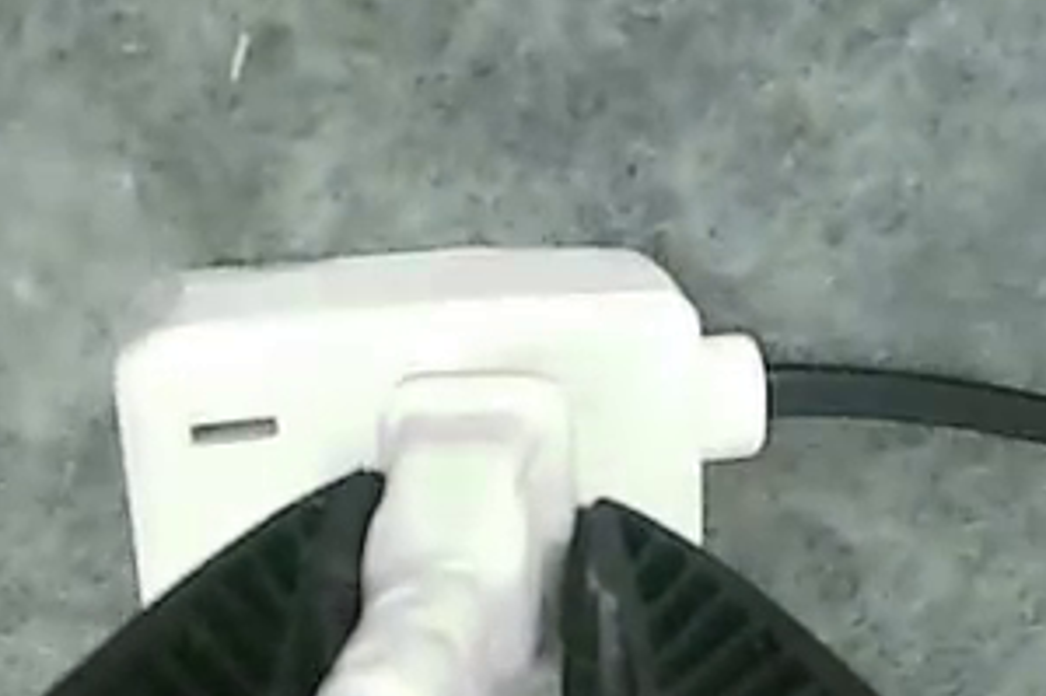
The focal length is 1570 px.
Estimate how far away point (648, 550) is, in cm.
11.9
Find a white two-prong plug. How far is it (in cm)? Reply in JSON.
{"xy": [460, 575], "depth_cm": 10.8}
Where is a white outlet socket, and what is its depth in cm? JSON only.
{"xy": [400, 375], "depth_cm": 12.7}
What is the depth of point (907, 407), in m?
0.152
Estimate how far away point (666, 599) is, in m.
0.114
